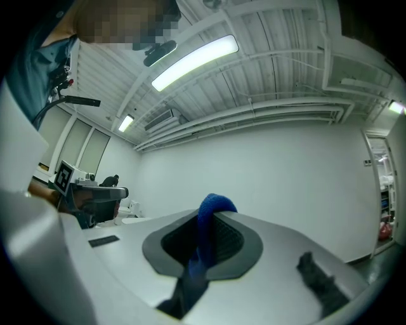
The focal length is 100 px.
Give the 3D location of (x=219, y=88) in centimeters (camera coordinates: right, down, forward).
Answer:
(24.4, -122.3, 133.0)

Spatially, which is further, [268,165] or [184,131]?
[184,131]

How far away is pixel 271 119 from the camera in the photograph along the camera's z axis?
129.4cm

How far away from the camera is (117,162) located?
286.5cm

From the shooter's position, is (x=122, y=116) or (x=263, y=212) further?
(x=122, y=116)

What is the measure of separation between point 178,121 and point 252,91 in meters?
1.506

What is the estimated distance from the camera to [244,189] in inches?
52.14

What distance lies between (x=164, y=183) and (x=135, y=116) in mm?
2068

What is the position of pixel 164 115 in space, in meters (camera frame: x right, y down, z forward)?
(-0.860, -1.019, 1.828)

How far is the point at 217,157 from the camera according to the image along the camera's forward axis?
5.845 ft

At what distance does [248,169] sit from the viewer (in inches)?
55.04

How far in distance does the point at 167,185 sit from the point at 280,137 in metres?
2.540

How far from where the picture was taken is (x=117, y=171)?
2.818 metres

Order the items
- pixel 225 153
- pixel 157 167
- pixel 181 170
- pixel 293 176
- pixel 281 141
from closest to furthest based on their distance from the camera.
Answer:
pixel 293 176, pixel 281 141, pixel 225 153, pixel 181 170, pixel 157 167

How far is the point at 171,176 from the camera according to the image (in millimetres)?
2261

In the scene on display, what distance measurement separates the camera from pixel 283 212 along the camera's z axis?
3.069 ft

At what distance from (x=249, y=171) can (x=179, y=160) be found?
1610mm
